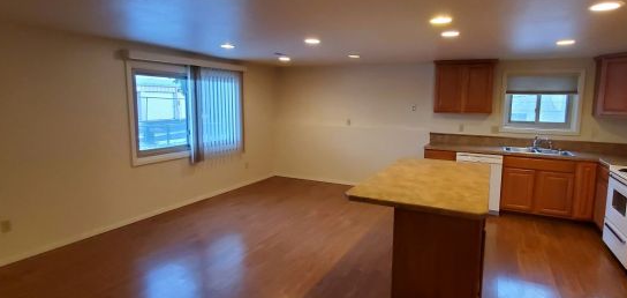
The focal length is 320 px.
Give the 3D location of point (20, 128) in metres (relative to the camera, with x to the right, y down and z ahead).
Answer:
(-2.56, -0.19, 3.19)

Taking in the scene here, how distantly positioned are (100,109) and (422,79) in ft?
13.6

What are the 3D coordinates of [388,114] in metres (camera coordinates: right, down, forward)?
(1.27, -0.56, 5.19)

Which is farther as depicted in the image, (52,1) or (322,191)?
(322,191)

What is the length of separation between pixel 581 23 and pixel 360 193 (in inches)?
81.8

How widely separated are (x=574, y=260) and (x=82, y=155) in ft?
16.3

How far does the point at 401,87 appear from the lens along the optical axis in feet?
16.5

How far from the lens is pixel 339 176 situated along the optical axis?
228 inches

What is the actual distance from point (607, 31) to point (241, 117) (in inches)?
187

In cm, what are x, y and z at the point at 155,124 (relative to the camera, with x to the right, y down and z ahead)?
(-194, -32, 429)

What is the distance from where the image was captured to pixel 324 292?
254 centimetres

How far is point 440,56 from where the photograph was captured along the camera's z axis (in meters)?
4.01

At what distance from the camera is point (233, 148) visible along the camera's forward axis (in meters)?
5.38

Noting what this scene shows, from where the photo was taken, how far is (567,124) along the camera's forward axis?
407 centimetres

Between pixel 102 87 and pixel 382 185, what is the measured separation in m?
3.18

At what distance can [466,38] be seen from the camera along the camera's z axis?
288 cm

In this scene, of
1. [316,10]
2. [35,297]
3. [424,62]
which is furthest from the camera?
[424,62]

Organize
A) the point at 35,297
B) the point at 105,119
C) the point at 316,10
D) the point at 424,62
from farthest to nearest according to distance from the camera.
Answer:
the point at 424,62 → the point at 105,119 → the point at 35,297 → the point at 316,10

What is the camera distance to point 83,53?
351 centimetres

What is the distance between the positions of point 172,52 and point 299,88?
7.40 feet

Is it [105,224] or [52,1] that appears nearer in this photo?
[52,1]

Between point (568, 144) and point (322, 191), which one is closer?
point (568, 144)

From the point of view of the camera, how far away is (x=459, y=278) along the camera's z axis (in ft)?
6.82
